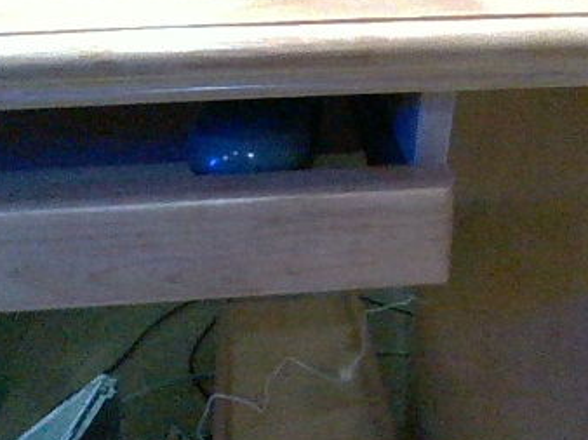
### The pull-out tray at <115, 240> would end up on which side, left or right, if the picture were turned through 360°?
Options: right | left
left

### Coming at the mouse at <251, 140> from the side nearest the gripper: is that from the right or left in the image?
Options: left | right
right

